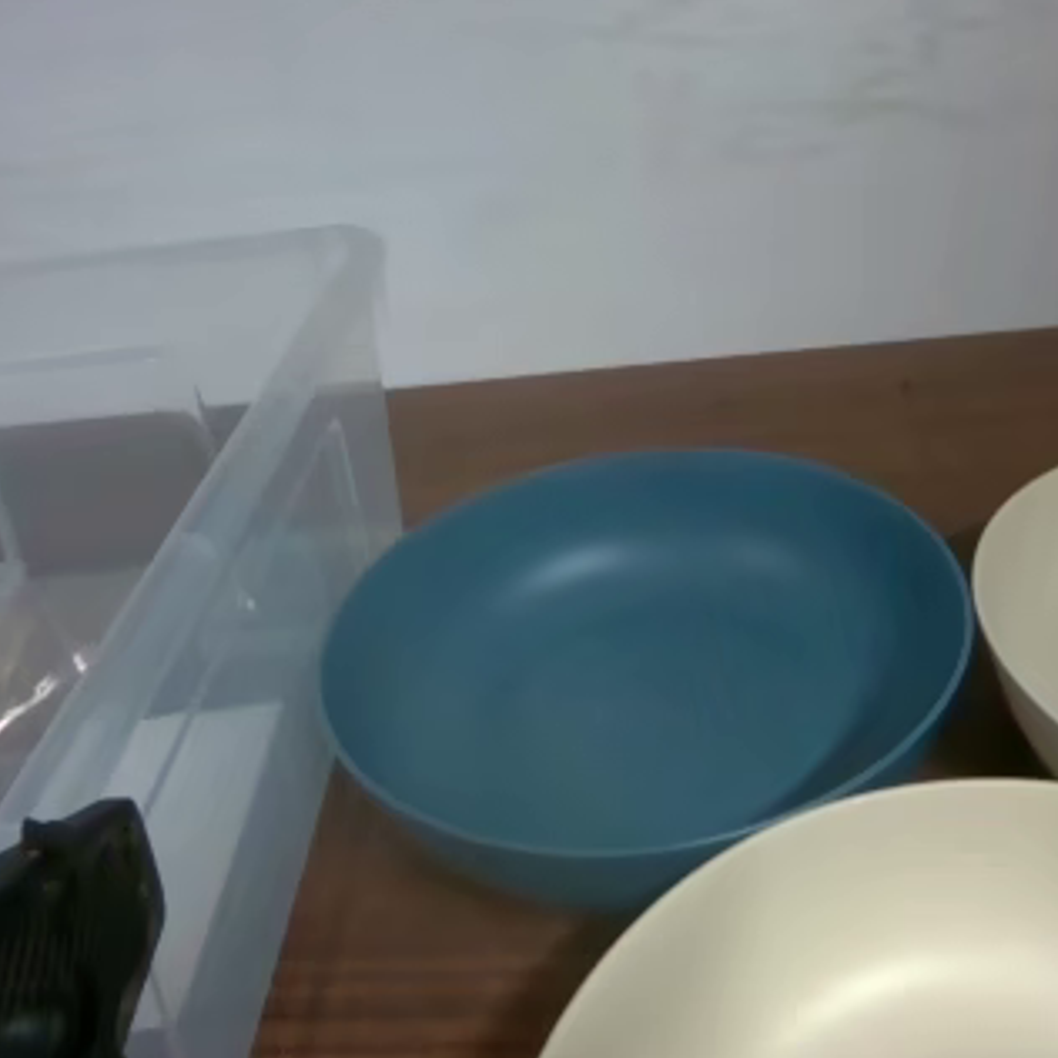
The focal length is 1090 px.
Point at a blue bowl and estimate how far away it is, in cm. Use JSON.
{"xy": [647, 651], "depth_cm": 39.3}
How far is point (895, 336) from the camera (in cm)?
61.8
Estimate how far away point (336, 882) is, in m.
0.314
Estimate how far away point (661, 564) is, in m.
0.422
